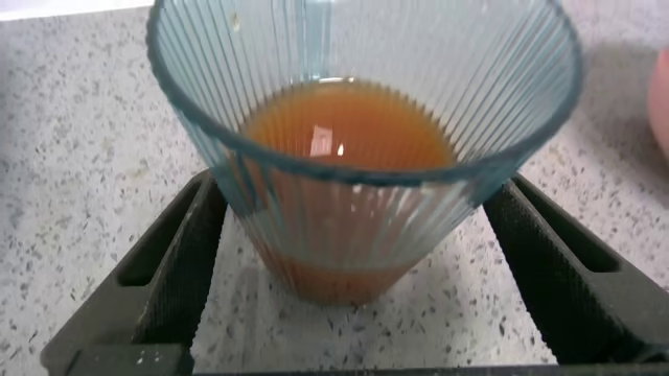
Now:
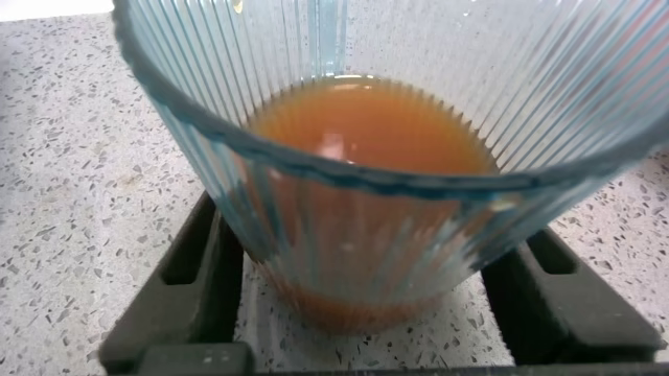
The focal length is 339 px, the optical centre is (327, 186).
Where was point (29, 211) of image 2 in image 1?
[46, 202]
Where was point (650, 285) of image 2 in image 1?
hidden
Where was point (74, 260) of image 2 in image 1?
[92, 246]
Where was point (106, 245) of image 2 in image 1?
[119, 232]
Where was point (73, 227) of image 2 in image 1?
[88, 216]
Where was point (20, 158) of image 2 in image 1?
[33, 153]
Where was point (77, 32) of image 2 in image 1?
[77, 31]
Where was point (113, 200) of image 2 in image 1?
[123, 191]
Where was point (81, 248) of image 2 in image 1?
[96, 235]
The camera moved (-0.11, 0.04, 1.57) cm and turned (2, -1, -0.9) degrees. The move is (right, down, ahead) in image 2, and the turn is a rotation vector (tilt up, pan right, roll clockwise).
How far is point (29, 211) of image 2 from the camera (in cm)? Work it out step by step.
Match in image 1: (46, 202)
Lens distortion: small
Without the rotation = (46, 202) rotated by (-2, 1, 0.9) degrees = (55, 209)
Parallax in x = 55 - 29 = 26 px
Pixels from centre = 55 - 327 = -272 px
Depth = (focal length * move right - pixels from centre * move ahead) / parallax = (339 * (-0.11) - (-272) * 1.57) / 26 = (-37.29 - (-427.04)) / 26 = 389.75 / 26 = 15.0 cm
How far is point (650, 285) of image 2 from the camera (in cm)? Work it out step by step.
Match in image 1: hidden, so can't triangulate
Depth by eye ~ 13.6 cm
